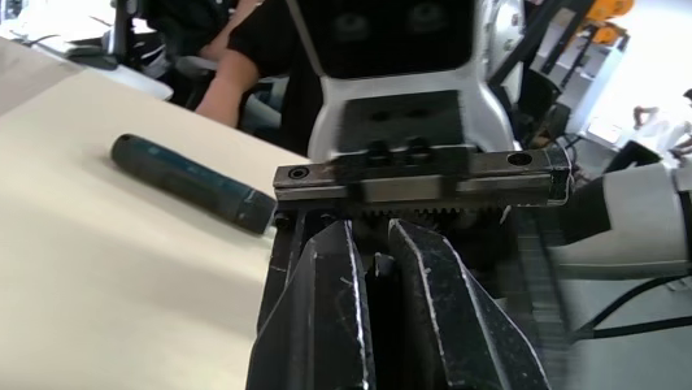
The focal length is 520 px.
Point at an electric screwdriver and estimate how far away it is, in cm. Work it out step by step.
Location: (188, 182)
Edges: (183, 201), (200, 165)
Size in the image = √((200 − 183)² + (201 − 165)²) = 40 px
True size ≈ 3.6 cm
Depth = focal length × true size / size in the image = 520 × 3.6 / 40 = 46.8 cm
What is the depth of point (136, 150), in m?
0.487
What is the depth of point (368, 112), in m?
0.147
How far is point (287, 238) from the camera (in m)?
0.139
